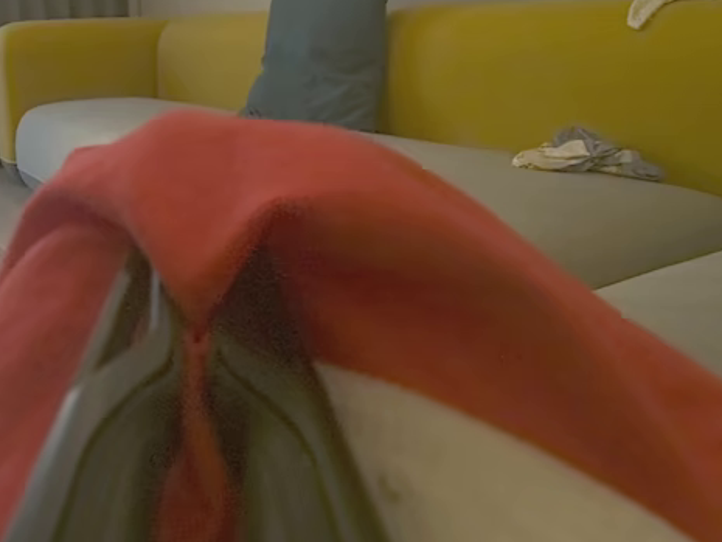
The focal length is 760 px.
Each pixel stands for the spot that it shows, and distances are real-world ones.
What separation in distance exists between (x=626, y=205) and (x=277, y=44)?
1.167 metres

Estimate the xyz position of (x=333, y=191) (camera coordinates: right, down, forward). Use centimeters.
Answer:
(-0.3, -0.8, 8.1)

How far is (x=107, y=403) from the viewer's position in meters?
0.073

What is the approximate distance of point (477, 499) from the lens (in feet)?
0.256

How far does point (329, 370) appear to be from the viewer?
83mm

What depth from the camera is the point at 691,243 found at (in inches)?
48.55

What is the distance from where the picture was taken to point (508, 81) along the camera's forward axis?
1.689 metres

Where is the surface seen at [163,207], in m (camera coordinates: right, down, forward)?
(-0.023, -0.007, 0.087)

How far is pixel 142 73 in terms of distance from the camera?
2.815m

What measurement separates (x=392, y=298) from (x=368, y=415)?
0.012 metres

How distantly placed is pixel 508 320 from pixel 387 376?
0.014 meters

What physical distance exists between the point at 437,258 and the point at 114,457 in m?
0.037

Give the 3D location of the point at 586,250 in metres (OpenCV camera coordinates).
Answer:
(0.292, -0.031, 1.087)

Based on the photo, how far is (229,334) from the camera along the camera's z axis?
0.082m

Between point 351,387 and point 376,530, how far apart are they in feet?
0.055

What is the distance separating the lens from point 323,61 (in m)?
1.924

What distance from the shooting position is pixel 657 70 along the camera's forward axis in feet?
4.797

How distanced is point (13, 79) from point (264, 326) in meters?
2.895
